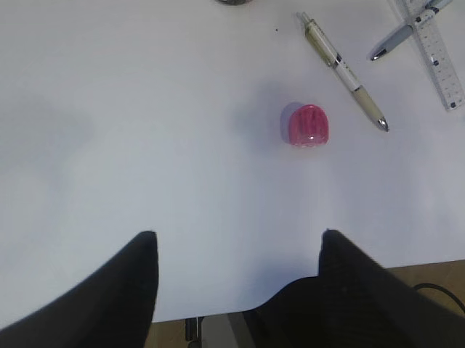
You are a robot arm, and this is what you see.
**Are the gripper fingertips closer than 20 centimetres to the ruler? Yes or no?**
no

